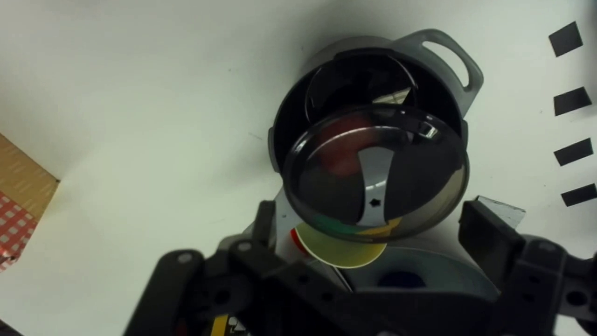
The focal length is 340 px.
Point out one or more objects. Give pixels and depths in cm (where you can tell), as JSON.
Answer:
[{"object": "pot", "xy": [292, 112], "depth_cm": 20.3}, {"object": "see-through lid", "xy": [419, 178]}, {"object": "yellow-green cup", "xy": [340, 248], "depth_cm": 27.7}]

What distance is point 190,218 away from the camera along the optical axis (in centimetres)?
36.3

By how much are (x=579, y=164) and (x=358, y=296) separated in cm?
32.7

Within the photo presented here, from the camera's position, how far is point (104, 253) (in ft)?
1.302

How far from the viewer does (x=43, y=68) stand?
0.930 ft

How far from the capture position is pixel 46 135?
0.316m

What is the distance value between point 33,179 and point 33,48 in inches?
4.62

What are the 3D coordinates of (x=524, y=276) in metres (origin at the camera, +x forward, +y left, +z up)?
(0.092, -0.061, -0.029)

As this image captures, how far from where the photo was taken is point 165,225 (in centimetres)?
37.1

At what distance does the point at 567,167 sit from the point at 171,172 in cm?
36.8

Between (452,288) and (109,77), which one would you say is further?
(452,288)

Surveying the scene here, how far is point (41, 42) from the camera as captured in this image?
10.73 inches

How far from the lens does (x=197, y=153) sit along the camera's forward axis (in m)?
0.320

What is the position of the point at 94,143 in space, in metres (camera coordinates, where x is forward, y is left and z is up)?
(0.319, 0.191, 0.024)

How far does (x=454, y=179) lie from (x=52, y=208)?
39.1 cm

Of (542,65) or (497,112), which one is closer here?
(542,65)

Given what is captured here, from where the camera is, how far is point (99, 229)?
1.236ft

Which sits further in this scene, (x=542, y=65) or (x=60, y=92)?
(x=60, y=92)
